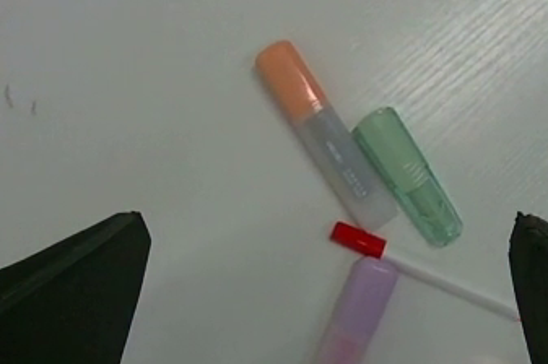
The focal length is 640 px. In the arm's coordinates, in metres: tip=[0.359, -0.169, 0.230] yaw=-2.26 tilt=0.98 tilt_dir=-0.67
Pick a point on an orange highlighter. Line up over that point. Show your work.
Orange highlighter: at (342, 164)
Where the gripper would land: (348, 225)
Error right in the picture ≈ -0.002 m
Error up in the picture ≈ 0.034 m
Picture right, in the arm's axes = (cos(yaw), sin(yaw)) = (cos(-2.26), sin(-2.26)) = (-0.636, -0.772)
Picture up, in the arm's axes = (-sin(yaw), cos(yaw)) = (0.772, -0.636)
Move = error right × picture right + error up × picture up = -0.002 × (-0.636, -0.772) + 0.034 × (0.772, -0.636) = (0.028, -0.020) m
Goal = tip + move = (0.359, -0.169) + (0.028, -0.020) = (0.387, -0.189) m
Distance to move = √(0.028² + (-0.020)²) = 0.034 m
Lined up before moving (within 0.02 m)? 0.034 ≥ 0.02, so no
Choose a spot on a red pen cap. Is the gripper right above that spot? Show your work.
Red pen cap: at (365, 242)
Where the gripper would land: (348, 225)
Error right in the picture ≈ 0.010 m
Error up in the picture ≈ -0.009 m
Picture right, in the arm's axes = (cos(yaw), sin(yaw)) = (cos(-2.26), sin(-2.26)) = (-0.636, -0.772)
Picture up, in the arm's axes = (-sin(yaw), cos(yaw)) = (0.772, -0.636)
Move = error right × picture right + error up × picture up = 0.010 × (-0.636, -0.772) + (-0.009) × (0.772, -0.636) = (-0.013, -0.002) m
Goal = tip + move = (0.359, -0.169) + (-0.013, -0.002) = (0.346, -0.171) m
Distance to move = √((-0.013)² + (-0.002)²) = 0.013 m
Lined up (within 0.02 m)? 0.013 < 0.02, so yes
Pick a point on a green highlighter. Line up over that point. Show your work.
Green highlighter: at (386, 142)
Where the gripper would land: (348, 225)
Error right in the picture ≈ 0.022 m
Error up in the picture ≈ 0.046 m
Picture right, in the arm's axes = (cos(yaw), sin(yaw)) = (cos(-2.26), sin(-2.26)) = (-0.636, -0.772)
Picture up, in the arm's axes = (-sin(yaw), cos(yaw)) = (0.772, -0.636)
Move = error right × picture right + error up × picture up = 0.022 × (-0.636, -0.772) + 0.046 × (0.772, -0.636) = (0.022, -0.046) m
Goal = tip + move = (0.359, -0.169) + (0.022, -0.046) = (0.381, -0.215) m
Distance to move = √(0.022² + (-0.046)²) = 0.051 m
Lined up before moving (within 0.02 m)? 0.051 ≥ 0.02, so no
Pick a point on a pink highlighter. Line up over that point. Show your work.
Pink highlighter: at (361, 304)
Where the gripper would land: (348, 225)
Error right in the picture ≈ 0.007 m
Error up in the picture ≈ -0.043 m
Picture right, in the arm's axes = (cos(yaw), sin(yaw)) = (cos(-2.26), sin(-2.26)) = (-0.636, -0.772)
Picture up, in the arm's axes = (-sin(yaw), cos(yaw)) = (0.772, -0.636)
Move = error right × picture right + error up × picture up = 0.007 × (-0.636, -0.772) + (-0.043) × (0.772, -0.636) = (-0.038, 0.022) m
Goal = tip + move = (0.359, -0.169) + (-0.038, 0.022) = (0.321, -0.147) m
Distance to move = √((-0.038)² + 0.022²) = 0.044 m
Lined up before moving (within 0.02 m)? 0.044 ≥ 0.02, so no
